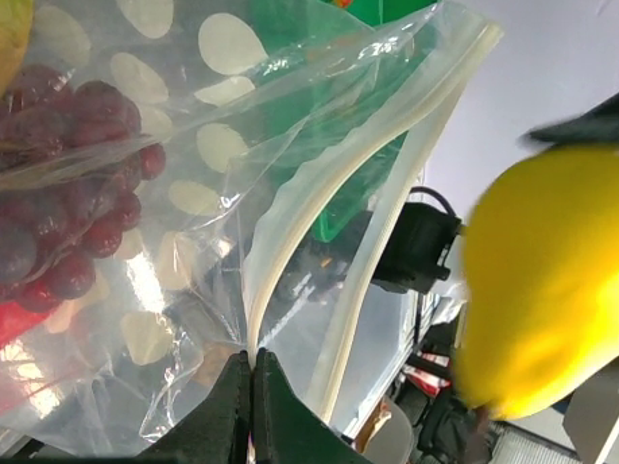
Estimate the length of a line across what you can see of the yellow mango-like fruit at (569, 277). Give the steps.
Actual size: about 7.3 cm
Edge pixels: (569, 147), (569, 391)
Size in the image = 391 - 147 = 244 px
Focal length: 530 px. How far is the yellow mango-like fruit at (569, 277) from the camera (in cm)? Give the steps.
Distance from the camera = focal length * actual size / size in the image = 530 * 7.3 / 244 = 15.9 cm
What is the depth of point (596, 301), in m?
0.15
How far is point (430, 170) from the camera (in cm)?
82.4
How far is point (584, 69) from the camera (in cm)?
61.6
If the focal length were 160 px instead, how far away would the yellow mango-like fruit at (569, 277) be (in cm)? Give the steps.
Distance from the camera = focal length * actual size / size in the image = 160 * 7.3 / 244 = 4.8 cm
